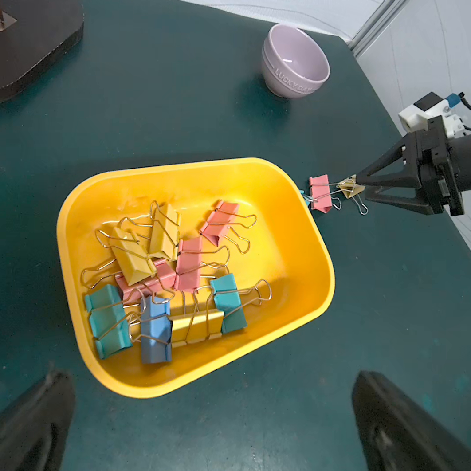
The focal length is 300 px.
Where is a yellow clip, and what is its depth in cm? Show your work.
Pixel: (166, 229)
Edge pixels: (162, 257), (166, 203)
Apparent size = sqrt((166 - 162)^2 + (257 - 203)^2) = 54 px
Actual size ≈ 5.3 cm
Distance = focal length * actual size / apparent size = 300 * 5.3 / 54 = 29.4 cm
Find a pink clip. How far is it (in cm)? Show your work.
Pixel: (320, 188)
Edge pixels: (316, 177), (322, 211)
Apparent size = sqrt((322 - 316)^2 + (211 - 177)^2) = 35 px
Actual size ≈ 5.0 cm
Distance = focal length * actual size / apparent size = 300 * 5.0 / 35 = 42.9 cm
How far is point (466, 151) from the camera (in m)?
0.294
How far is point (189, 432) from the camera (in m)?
0.252
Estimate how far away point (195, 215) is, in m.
0.336
